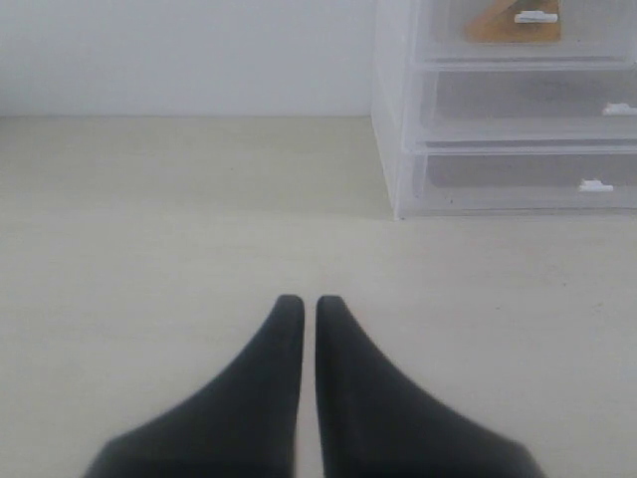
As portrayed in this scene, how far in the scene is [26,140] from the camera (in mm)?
679

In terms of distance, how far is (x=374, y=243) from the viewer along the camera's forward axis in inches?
17.68

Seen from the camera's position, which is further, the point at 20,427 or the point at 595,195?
the point at 595,195

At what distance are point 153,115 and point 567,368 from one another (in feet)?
1.993

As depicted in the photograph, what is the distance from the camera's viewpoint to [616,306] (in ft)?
1.225

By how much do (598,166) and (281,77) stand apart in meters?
0.403

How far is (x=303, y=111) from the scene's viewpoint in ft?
2.293

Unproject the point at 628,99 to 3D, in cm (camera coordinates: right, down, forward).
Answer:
(26.9, -10.2, 42.6)

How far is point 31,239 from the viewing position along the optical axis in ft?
1.550

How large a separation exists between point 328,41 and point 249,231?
0.313 m

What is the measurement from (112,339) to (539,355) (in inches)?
11.90

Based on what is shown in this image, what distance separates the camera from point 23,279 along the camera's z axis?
42.2cm

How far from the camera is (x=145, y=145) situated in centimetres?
64.4

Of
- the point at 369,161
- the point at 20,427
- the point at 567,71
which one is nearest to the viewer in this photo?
the point at 20,427

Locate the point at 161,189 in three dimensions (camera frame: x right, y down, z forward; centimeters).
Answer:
(-17.1, -3.1, 54.2)

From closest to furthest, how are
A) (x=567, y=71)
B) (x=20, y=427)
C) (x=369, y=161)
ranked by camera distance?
1. (x=20, y=427)
2. (x=567, y=71)
3. (x=369, y=161)

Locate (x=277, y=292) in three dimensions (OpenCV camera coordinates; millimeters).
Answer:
(-32, 60, 396)

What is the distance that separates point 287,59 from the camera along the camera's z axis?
659mm

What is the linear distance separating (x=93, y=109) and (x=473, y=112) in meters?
0.536

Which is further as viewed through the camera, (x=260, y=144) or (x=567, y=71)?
(x=260, y=144)

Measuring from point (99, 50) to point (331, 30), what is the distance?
313mm

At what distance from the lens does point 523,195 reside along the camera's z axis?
0.498 meters

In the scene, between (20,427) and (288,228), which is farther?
(288,228)
